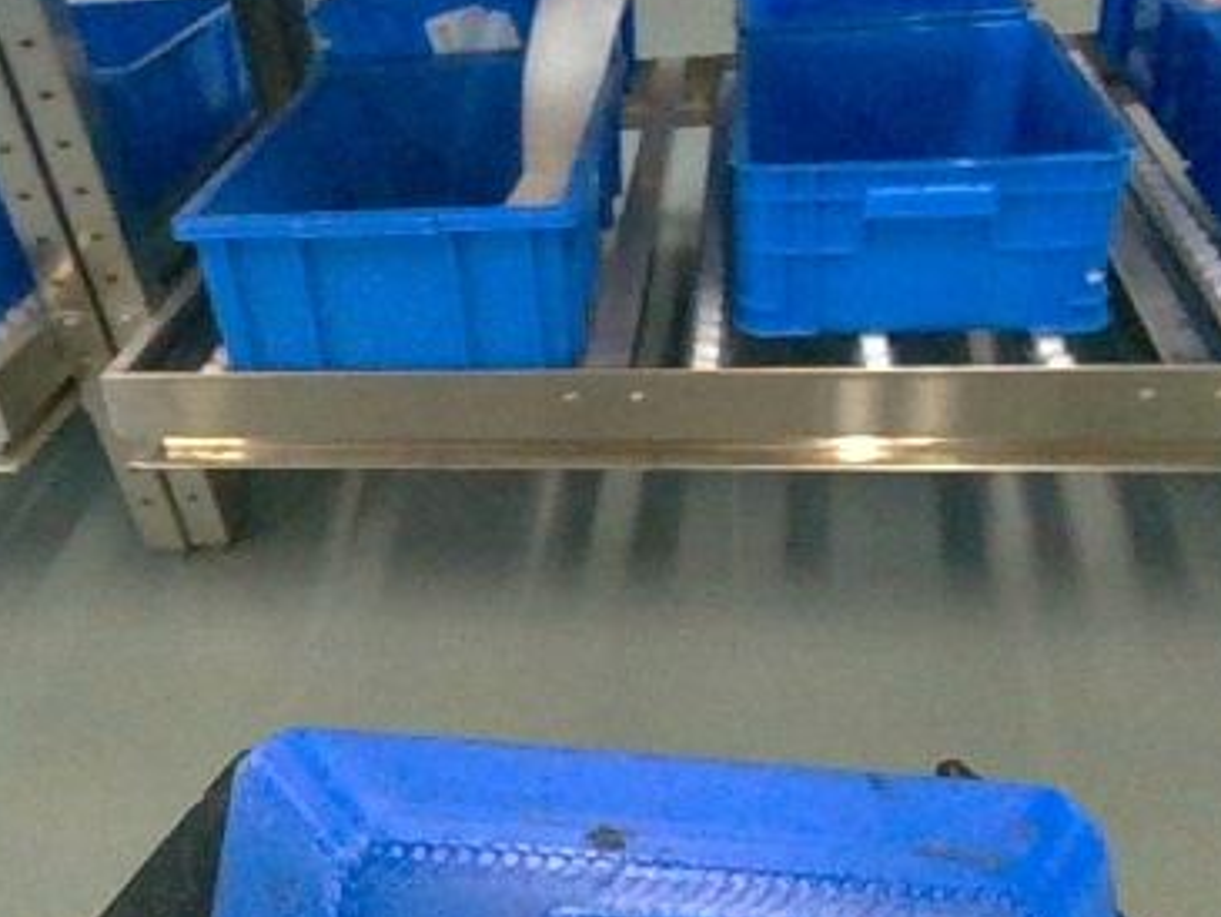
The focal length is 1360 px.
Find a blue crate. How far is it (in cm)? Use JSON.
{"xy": [958, 135], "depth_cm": 150.2}
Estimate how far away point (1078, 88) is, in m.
1.24
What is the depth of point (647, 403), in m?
1.18
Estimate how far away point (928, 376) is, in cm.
111.4
